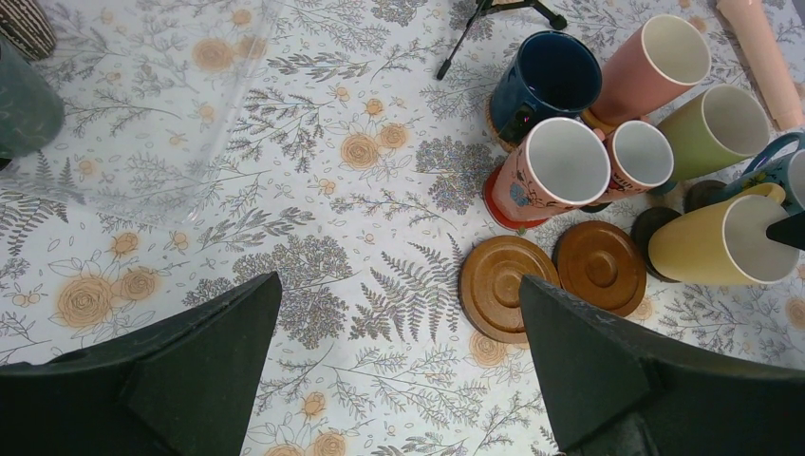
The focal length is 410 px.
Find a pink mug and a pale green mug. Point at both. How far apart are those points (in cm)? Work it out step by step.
Pink mug: at (566, 178), depth ≈ 39.0 cm
Pale green mug: at (725, 108), depth ≈ 42.9 cm
Gap in the image plane ≈ 20.3 cm
Depth gap = 42.9 - 39.0 = 3.9 cm
Total distance = sqrt(gap in the image plane^2 + depth gap^2) = sqrt(20.3^2 + 3.9^2) = 20.7 cm
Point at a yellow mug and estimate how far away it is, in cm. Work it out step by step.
Location: (711, 249)
Edge pixels: (712, 205), (731, 284)
Size in the image = sqrt((731 - 712)^2 + (284 - 205)^2) = 81 px
Physical size ≈ 7.5 cm
Distance = focal length * physical size / size in the image = 410 * 7.5 / 81 = 38.0 cm
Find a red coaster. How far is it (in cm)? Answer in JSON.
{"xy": [513, 225], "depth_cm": 43.8}
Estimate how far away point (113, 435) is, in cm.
6.5
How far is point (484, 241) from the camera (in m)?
0.42
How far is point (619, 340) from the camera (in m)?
0.09
